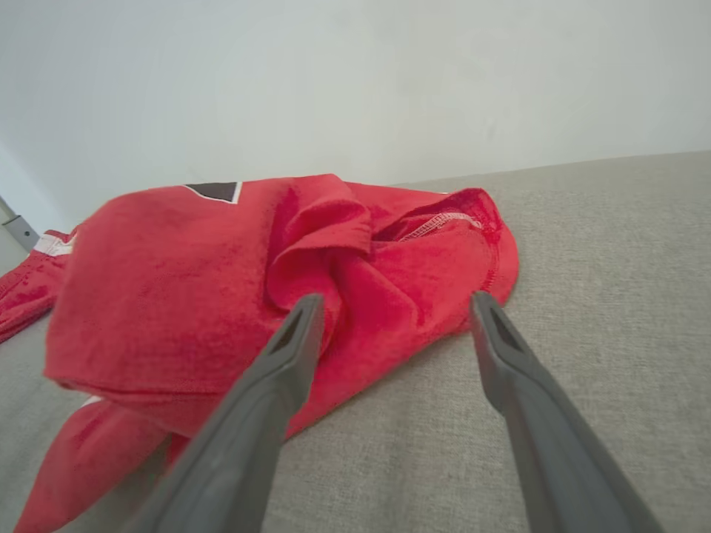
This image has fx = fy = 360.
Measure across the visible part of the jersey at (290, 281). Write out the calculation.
Actual size ≈ 23.7 cm
Opposite edges: (50, 378), (493, 200)
Apparent size = sqrt((493 - 50)^2 + (378 - 200)^2) = 477 px
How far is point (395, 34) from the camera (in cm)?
47.4
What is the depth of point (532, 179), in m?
0.338
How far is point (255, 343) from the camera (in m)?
0.145
